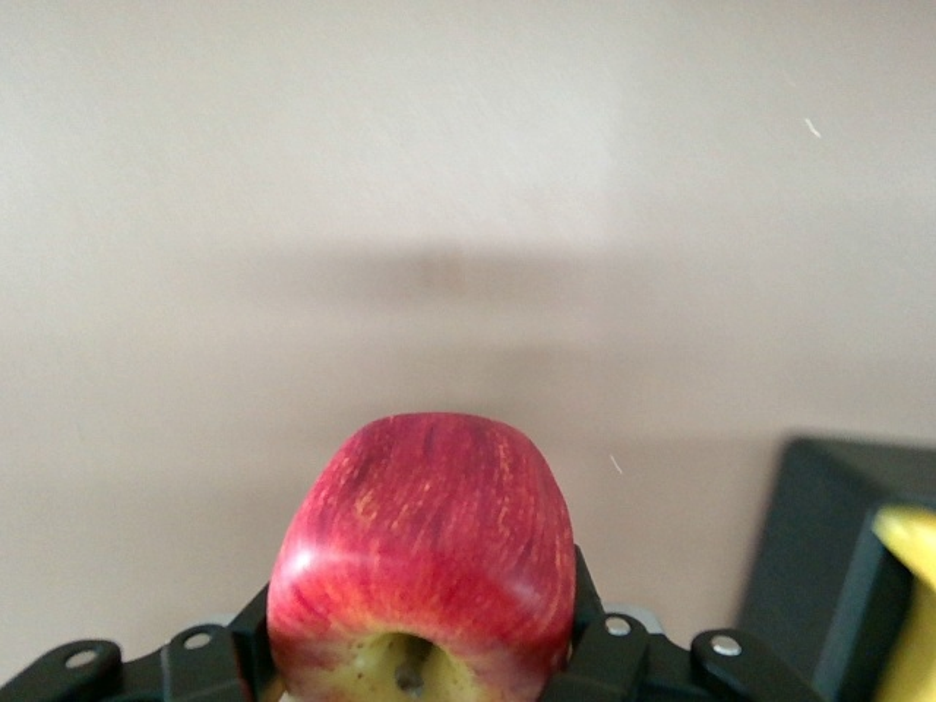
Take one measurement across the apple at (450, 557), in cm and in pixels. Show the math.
Physical size ≈ 5.9 cm
Opposite edges: (278, 557), (574, 557)
Size in the image = 574 − 278 = 296 px
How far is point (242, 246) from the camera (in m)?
0.319
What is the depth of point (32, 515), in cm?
36.9
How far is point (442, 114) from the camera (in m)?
0.300
